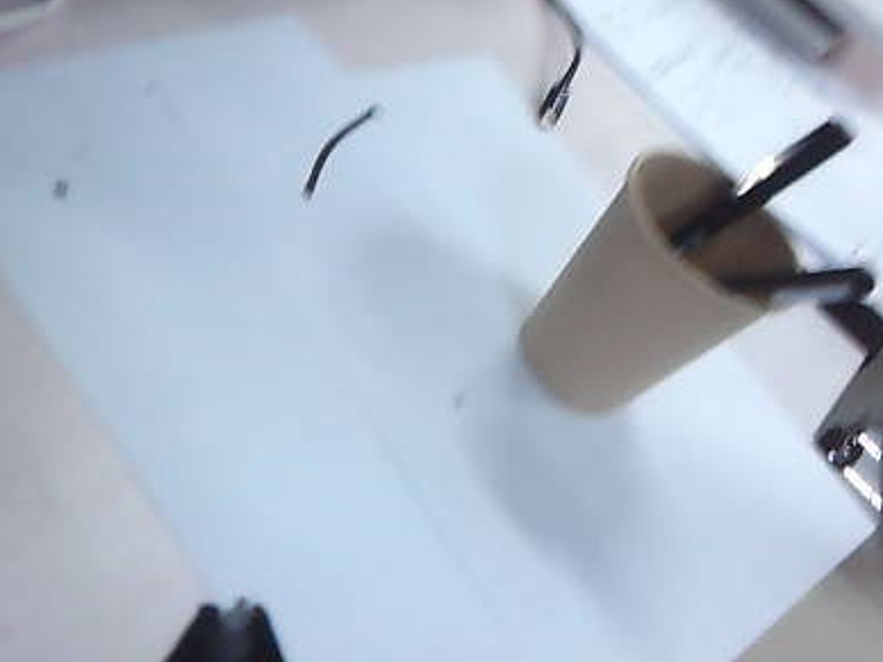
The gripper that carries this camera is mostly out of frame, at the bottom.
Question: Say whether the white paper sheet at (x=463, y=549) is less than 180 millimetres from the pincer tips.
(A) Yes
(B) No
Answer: (B) No

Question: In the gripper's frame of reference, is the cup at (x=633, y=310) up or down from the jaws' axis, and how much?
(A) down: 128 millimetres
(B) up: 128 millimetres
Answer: (A) down: 128 millimetres

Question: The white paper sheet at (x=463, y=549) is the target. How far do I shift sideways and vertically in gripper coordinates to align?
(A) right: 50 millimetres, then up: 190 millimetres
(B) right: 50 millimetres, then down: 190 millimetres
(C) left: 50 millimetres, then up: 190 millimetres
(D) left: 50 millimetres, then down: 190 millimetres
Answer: (B) right: 50 millimetres, then down: 190 millimetres

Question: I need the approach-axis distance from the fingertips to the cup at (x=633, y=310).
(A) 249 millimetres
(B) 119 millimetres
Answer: (A) 249 millimetres

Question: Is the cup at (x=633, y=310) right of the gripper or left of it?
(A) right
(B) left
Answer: (A) right

